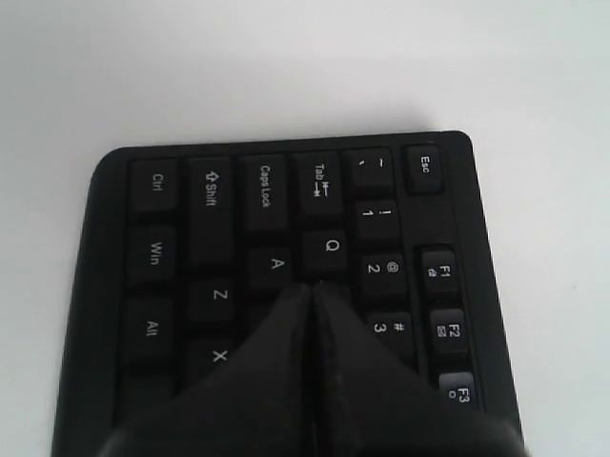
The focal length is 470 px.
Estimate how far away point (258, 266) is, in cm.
15.5
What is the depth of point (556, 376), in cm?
17.0
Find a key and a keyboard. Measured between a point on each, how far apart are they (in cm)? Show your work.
Key: pixel (211, 199), depth ≈ 16.1 cm
Keyboard: pixel (197, 230), depth ≈ 15.8 cm
Offset across the image ≈ 1.1 cm
Depth offset = 16.1 − 15.8 = 0.3 cm
Total distance = √(offset across the image² + depth offset²) = √(1.1² + 0.3²) = 1.1 cm
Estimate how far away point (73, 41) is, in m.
0.197
